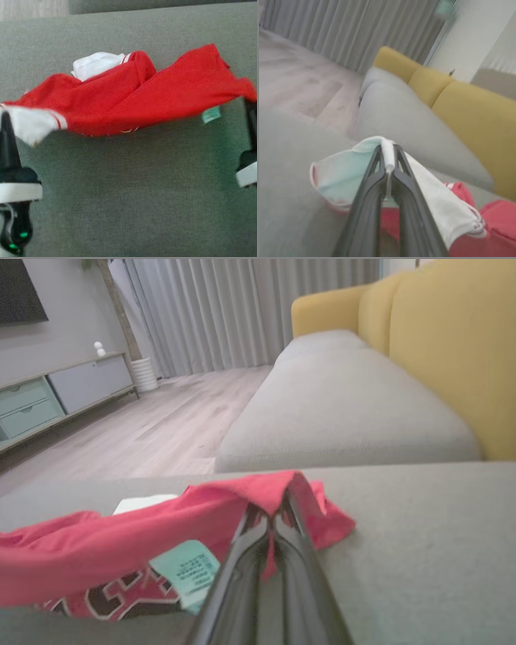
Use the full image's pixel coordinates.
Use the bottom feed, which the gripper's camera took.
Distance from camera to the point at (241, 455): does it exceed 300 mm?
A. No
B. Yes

B

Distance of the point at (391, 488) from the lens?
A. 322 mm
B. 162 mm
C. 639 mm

A

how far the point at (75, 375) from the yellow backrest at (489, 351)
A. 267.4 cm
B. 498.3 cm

A

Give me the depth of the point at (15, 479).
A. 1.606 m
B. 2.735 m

A

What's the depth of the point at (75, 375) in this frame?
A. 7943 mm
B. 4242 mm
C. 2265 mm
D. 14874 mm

C

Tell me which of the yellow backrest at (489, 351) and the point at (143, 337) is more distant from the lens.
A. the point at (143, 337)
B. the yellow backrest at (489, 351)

A

